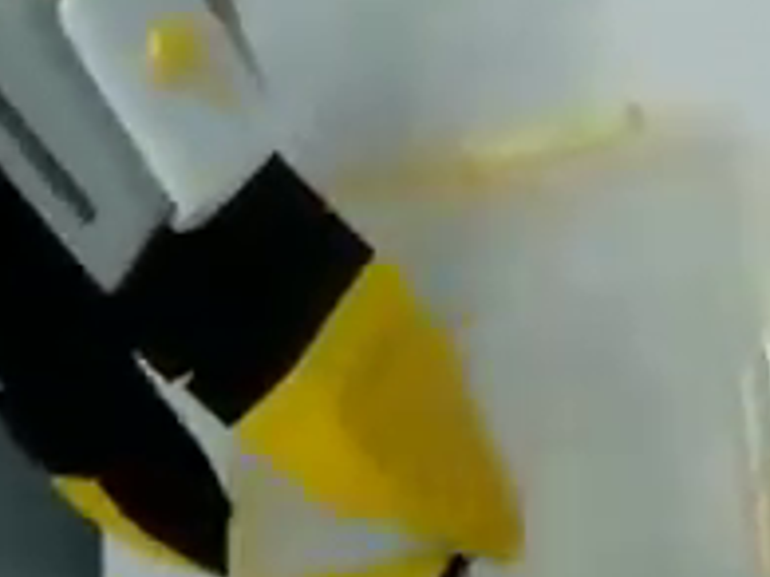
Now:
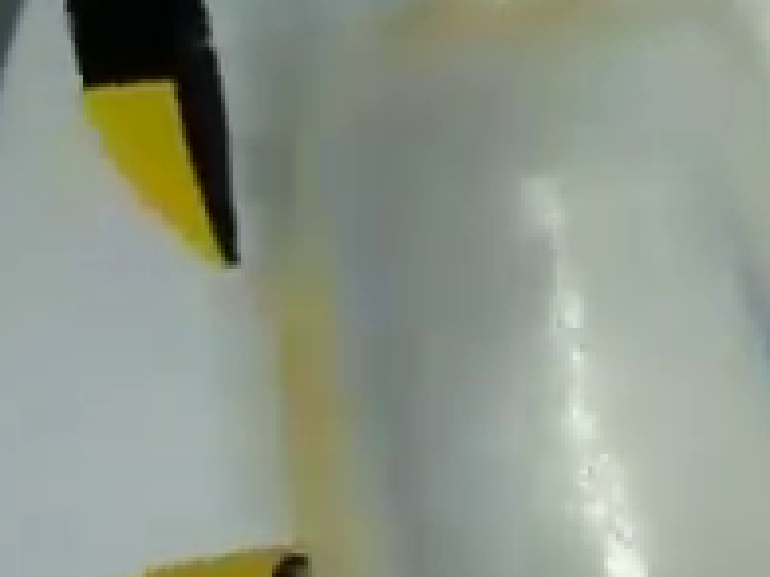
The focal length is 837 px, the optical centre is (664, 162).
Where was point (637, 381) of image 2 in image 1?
[680, 554]
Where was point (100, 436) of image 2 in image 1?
hidden
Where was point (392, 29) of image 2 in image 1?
[488, 100]
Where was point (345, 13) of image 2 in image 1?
[446, 79]
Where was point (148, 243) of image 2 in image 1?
hidden
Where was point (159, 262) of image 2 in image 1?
hidden
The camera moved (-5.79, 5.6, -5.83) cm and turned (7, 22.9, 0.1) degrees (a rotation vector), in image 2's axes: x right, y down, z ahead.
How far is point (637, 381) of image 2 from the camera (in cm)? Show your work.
Same point in image 1: (680, 554)
Lens distortion: too large to triangulate
Estimated depth ≈ 21.6 cm
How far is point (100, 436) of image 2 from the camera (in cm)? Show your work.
Same point in image 1: hidden, so can't triangulate
Estimated depth ≈ 19.7 cm
